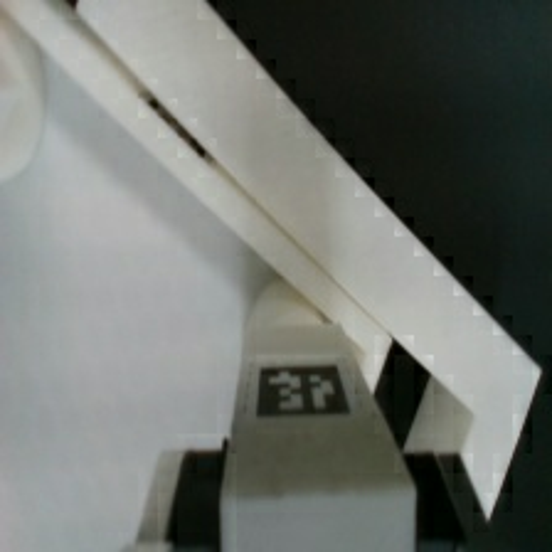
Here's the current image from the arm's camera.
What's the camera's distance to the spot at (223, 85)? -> 0.114 metres
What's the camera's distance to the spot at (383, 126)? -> 0.153 metres
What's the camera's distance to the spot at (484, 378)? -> 0.141 metres
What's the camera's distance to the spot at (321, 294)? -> 0.127 metres
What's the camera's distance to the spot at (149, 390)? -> 0.150 metres
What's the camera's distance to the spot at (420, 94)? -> 0.153 metres
